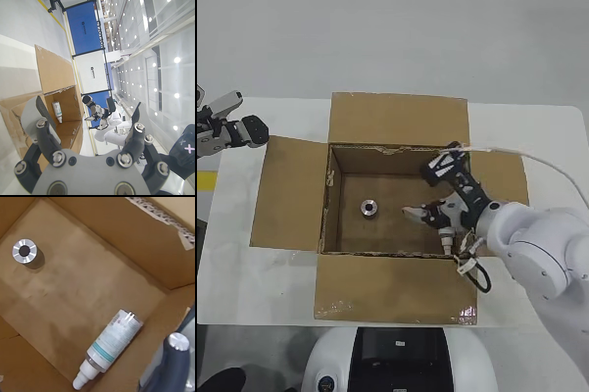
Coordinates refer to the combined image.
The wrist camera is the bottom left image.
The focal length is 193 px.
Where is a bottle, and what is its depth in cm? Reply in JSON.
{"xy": [115, 338], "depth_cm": 27.5}
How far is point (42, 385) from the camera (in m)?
0.248
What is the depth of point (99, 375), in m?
0.294
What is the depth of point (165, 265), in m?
0.233
